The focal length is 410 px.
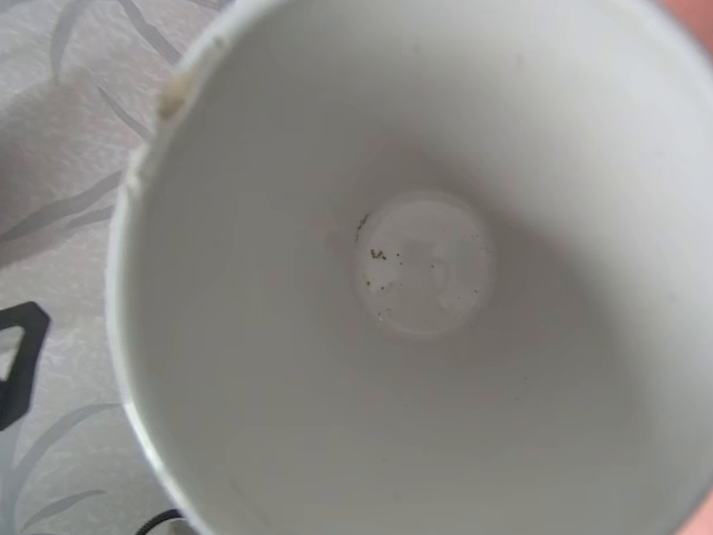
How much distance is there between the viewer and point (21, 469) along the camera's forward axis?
67.5 centimetres

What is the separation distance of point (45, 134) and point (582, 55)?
78.5 centimetres

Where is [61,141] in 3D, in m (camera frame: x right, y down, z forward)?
(-0.413, -0.171, 0.676)

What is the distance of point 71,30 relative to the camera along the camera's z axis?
2.216ft

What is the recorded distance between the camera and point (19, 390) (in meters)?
0.284

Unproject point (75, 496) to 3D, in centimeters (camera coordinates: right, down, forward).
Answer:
(-41.3, 32.3, 70.7)

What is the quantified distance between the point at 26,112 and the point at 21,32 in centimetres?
10.1

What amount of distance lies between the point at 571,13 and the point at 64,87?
2.611ft

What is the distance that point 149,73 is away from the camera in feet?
2.371

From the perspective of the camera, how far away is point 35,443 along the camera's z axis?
0.681 m

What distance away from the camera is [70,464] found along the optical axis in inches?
27.62

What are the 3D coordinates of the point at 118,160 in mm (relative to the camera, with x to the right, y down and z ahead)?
(-356, -154, 711)

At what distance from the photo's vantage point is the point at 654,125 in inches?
1.78

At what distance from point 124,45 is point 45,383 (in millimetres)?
485

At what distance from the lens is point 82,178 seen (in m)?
0.691

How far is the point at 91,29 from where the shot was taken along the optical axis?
2.249ft
